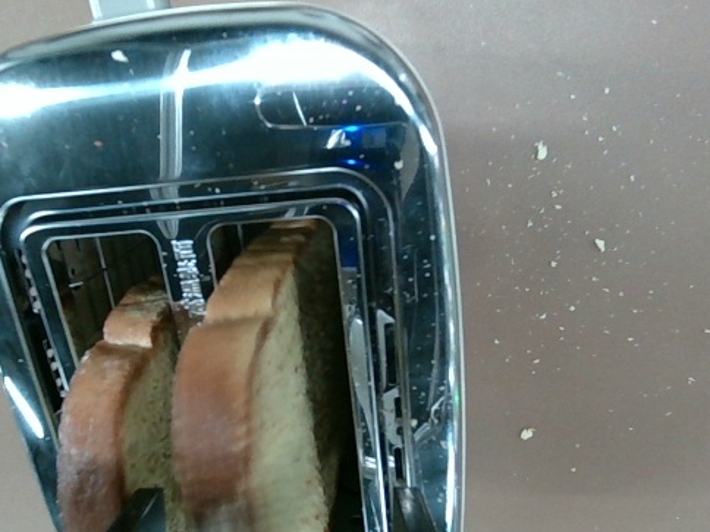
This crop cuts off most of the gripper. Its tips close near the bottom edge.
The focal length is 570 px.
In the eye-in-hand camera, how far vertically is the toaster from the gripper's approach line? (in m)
0.102 up

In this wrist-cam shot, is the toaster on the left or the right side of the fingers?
left

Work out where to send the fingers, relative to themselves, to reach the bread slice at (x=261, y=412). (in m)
0.003 to the left, 0.036 up, 0.021 back

